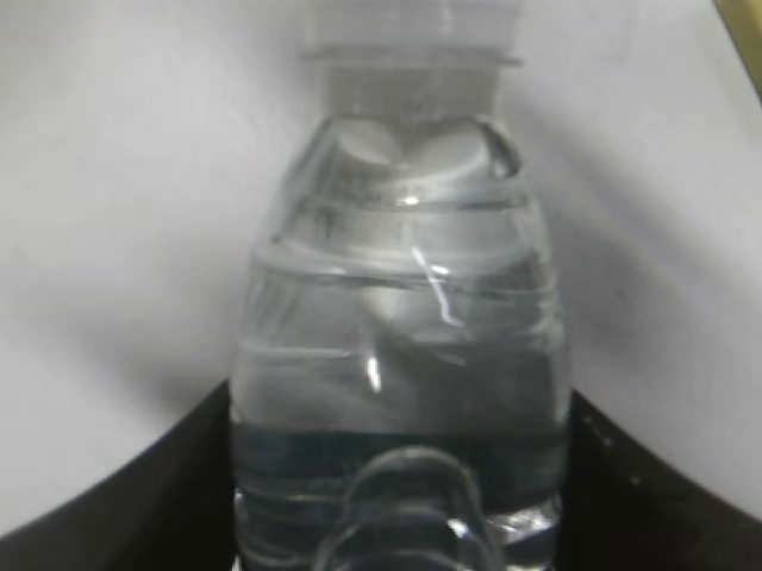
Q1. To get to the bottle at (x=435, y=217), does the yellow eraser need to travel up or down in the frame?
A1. Down

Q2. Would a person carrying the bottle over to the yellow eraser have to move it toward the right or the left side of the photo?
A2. Right

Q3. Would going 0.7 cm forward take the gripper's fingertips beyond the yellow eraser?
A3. No

